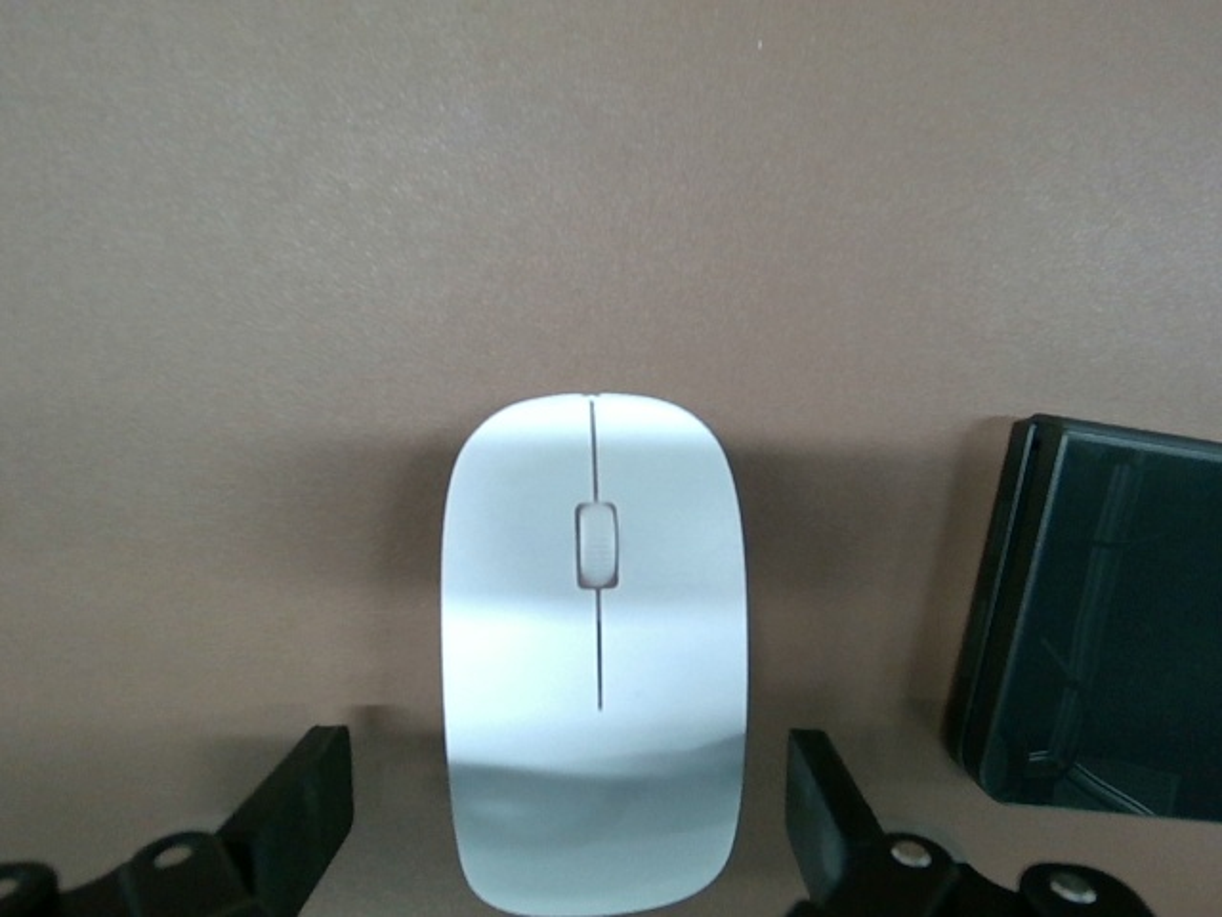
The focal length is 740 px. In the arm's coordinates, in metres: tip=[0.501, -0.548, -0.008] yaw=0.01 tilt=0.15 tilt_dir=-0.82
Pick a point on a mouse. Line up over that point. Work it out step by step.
Mouse: at (594, 660)
Spot straight below the gripper: (570, 746)
Error right in the picture ≈ 0.005 m
Error up in the picture ≈ 0.029 m
Picture right, in the arm's axes = (cos(yaw), sin(yaw)) = (cos(0.01), sin(0.01)) = (1.000, 0.010)
Picture up, in the arm's axes = (-sin(yaw), cos(yaw)) = (-0.010, 1.000)
Move = error right × picture right + error up × picture up = 0.005 × (1.000, 0.010) + 0.029 × (-0.010, 1.000) = (0.005, 0.029) m
Target = tip + move = (0.501, -0.548) + (0.005, 0.029) = (0.506, -0.519) m
Distance to move = √(0.005² + 0.029²) = 0.029 m
Lined up before the move (within 0.02 m)? 0.029 ≥ 0.02, so no
